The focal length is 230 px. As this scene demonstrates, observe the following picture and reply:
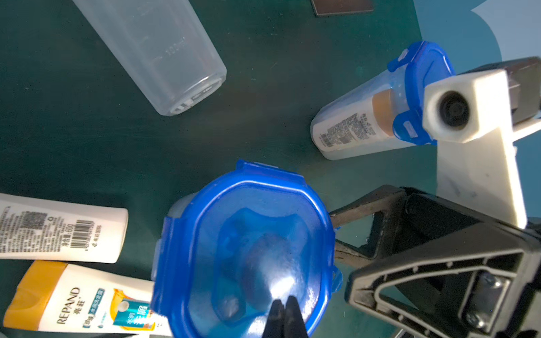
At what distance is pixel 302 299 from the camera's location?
0.355 feet

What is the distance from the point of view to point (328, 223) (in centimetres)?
11.8

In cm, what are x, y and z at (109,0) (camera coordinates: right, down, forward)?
(-10.2, -10.1, 15.3)

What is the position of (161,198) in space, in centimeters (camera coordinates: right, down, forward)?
(-9.9, 2.6, 21.5)

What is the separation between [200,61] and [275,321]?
0.167 m

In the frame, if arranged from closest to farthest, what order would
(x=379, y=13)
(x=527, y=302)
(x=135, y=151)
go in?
(x=527, y=302) → (x=135, y=151) → (x=379, y=13)

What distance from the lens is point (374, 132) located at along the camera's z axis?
22.1 cm

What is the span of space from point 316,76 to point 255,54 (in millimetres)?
91

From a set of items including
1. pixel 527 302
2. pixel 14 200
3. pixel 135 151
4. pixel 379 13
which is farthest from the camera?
pixel 379 13

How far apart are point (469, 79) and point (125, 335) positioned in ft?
0.942

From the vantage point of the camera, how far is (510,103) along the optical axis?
4.30 inches

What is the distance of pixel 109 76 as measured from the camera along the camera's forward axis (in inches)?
8.01

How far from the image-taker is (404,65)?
183 mm

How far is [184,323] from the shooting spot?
85 mm

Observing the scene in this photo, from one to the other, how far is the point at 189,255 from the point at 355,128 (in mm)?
204

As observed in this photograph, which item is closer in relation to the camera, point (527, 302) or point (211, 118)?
point (527, 302)

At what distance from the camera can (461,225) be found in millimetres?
121

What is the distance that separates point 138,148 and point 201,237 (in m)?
0.153

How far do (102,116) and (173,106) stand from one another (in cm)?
6.8

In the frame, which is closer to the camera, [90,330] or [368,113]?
[90,330]

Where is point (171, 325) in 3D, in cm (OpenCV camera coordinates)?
(-3.6, 5.4, 8.5)

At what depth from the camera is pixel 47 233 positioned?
15.9 cm

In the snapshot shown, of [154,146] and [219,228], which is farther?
[154,146]
